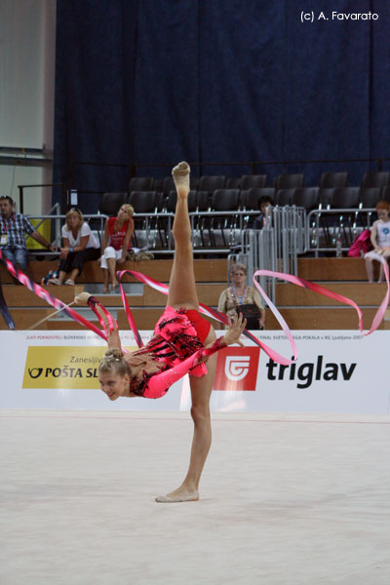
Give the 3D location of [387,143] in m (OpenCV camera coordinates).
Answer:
(3.08, -2.38, 22.48)

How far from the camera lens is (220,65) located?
937 inches

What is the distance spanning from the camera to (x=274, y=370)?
12.4m

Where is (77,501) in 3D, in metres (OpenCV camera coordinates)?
(-0.58, 1.03, 6.91)

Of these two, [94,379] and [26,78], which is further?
[26,78]

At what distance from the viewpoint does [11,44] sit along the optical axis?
23.8 metres

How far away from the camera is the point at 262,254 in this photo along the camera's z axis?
15505mm

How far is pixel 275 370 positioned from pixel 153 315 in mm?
3644

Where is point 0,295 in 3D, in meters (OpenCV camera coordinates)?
(-1.32, 0.02, 9.56)

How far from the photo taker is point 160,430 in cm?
1099

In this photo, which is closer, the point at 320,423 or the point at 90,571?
the point at 90,571

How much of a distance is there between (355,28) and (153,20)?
3675 mm

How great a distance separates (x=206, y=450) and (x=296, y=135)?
54.5 ft

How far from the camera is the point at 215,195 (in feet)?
65.1

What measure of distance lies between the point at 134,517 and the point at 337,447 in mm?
3420

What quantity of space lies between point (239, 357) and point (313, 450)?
3448 mm

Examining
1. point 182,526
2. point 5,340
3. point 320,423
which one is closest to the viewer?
point 182,526

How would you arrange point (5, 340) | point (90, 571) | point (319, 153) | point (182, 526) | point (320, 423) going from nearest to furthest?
point (90, 571) < point (182, 526) < point (320, 423) < point (5, 340) < point (319, 153)

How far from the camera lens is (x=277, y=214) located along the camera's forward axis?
627 inches

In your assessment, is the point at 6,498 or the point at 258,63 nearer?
the point at 6,498

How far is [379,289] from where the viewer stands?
15.8 meters

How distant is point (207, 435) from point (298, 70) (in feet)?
55.0

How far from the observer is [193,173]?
78.3 ft
